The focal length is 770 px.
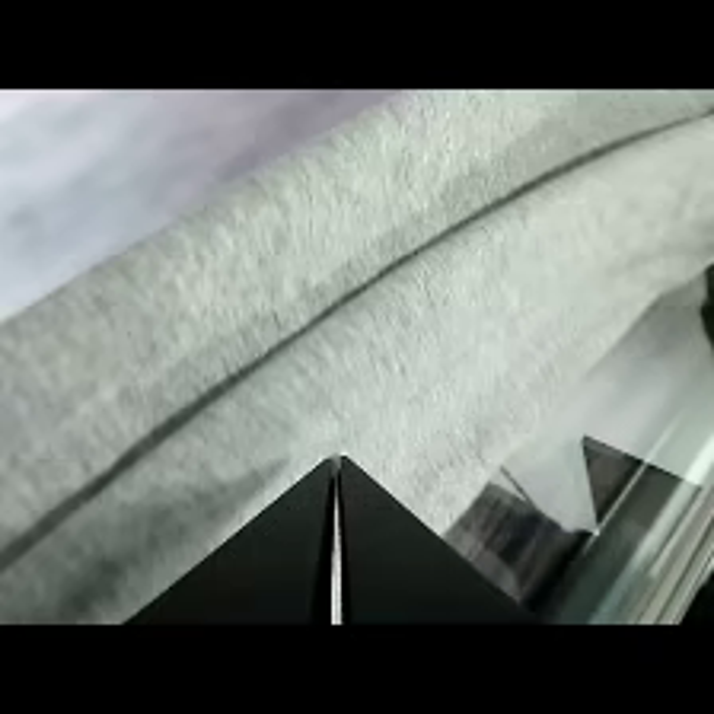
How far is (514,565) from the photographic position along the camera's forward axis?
39.8cm

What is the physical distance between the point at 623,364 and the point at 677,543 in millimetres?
257

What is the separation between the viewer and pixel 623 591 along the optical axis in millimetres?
524

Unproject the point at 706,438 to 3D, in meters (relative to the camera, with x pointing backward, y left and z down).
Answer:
(-0.591, -0.288, 0.053)

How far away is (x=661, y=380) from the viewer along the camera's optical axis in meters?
0.479

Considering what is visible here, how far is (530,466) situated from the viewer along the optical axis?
368 millimetres

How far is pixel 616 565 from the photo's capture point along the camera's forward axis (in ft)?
1.665

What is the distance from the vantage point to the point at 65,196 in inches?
5.98

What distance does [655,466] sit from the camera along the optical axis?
20.70 inches

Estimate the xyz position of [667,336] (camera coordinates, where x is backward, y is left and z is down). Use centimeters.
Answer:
(-46.4, -20.3, -2.0)

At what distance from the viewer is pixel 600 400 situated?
1.348 feet

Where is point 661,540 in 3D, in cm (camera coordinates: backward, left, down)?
(-56.3, -24.2, 12.6)

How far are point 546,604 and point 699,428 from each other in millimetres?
215

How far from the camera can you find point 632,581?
1.758 feet

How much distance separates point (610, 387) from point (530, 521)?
0.087 m

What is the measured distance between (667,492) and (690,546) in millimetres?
98
